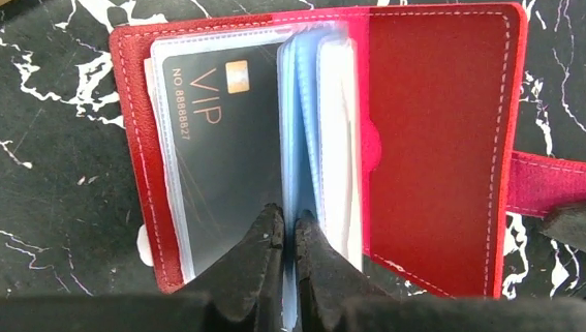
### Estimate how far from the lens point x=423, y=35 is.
13.8 cm

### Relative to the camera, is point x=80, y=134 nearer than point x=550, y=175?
no

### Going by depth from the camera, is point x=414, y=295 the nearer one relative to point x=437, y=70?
no

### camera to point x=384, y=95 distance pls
15.4 cm

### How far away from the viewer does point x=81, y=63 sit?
14.8 cm

